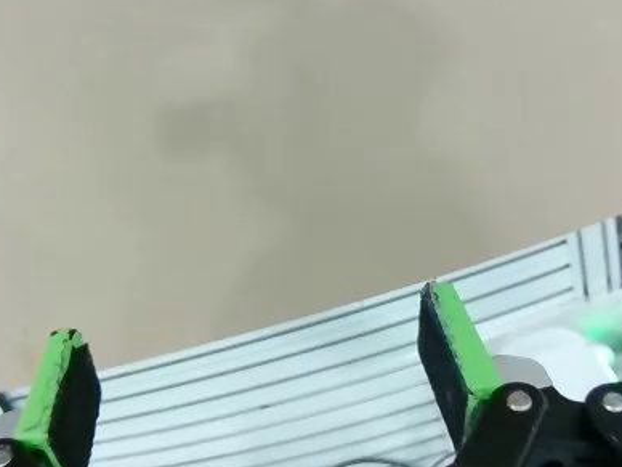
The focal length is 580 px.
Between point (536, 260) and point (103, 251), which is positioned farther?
point (536, 260)

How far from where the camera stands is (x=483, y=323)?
1.981 feet

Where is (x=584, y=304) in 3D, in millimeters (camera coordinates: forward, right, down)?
(605, 308, 84)

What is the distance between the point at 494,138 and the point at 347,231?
12.3cm

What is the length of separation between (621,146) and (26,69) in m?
0.44

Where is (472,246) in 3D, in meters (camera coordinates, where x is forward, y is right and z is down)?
(0.420, 0.119, 0.011)

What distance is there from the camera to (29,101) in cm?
37.3

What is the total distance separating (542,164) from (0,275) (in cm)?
43.3

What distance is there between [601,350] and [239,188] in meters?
0.48

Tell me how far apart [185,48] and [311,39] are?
84 mm

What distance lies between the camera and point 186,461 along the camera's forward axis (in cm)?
68.6

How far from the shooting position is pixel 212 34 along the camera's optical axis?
0.36 meters

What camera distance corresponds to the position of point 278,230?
414 mm

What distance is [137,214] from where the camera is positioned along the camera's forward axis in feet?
1.34

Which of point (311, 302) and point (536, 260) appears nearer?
point (311, 302)

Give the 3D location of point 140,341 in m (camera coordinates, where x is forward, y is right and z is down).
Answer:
(0.453, -0.137, 0.089)

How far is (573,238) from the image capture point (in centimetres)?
57.1

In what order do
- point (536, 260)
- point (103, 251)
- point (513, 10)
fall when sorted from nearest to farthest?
point (513, 10)
point (103, 251)
point (536, 260)

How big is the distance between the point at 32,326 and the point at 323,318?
28.4 centimetres

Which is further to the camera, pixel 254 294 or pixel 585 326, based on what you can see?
pixel 585 326

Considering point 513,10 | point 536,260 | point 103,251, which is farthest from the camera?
point 536,260

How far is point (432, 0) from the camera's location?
34.9 centimetres

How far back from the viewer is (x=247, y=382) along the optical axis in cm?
62.9
